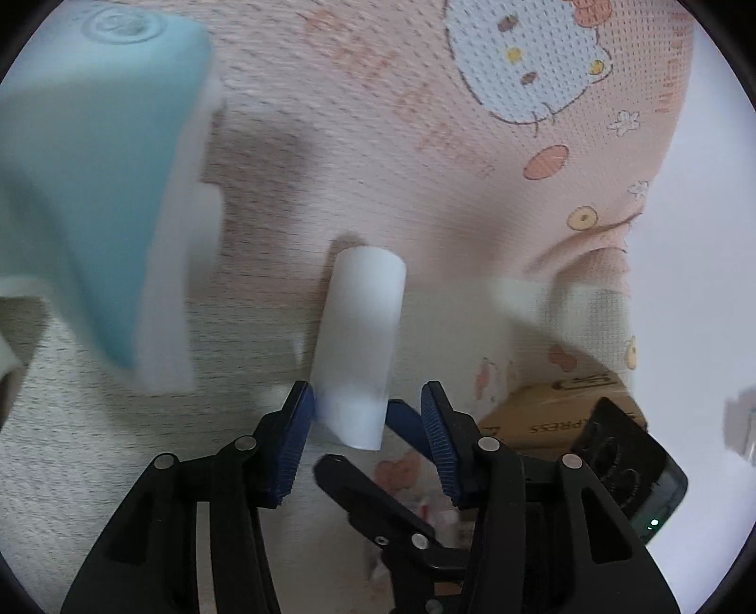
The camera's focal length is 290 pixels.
camera frame: the location of the pink cartoon cloth @ column 425, row 189 relative to the white paper roll @ column 364, row 345, as left/right, up/down, forward/back distances? In inches, please. Round it.
right 2 in, up 4 in and forward 2 in

Does the white paper roll measure under 0.62 in across?
no

